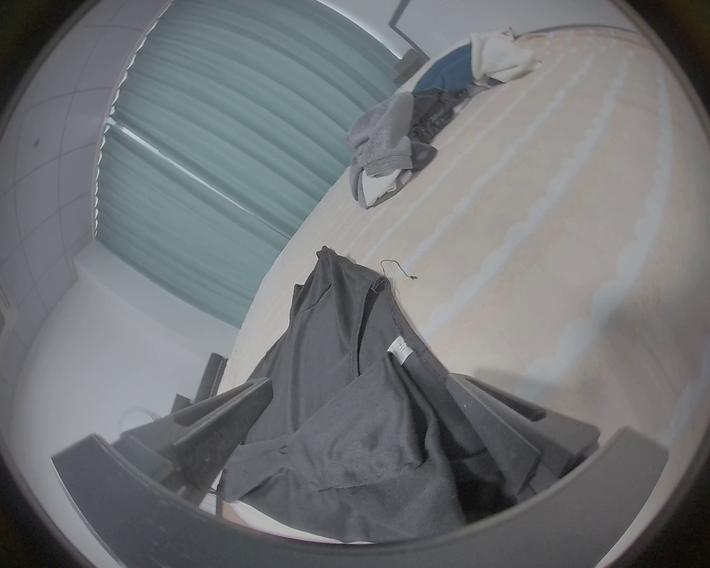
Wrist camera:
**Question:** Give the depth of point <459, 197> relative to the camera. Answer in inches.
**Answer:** 7.1 inches

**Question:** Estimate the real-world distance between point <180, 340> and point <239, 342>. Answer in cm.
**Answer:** 176.4 centimeters

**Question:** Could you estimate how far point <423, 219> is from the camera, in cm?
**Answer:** 21.5 centimeters

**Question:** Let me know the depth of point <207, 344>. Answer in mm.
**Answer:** 2005 millimeters

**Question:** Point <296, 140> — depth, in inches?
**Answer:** 46.6 inches

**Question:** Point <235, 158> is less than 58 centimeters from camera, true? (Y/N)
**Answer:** N

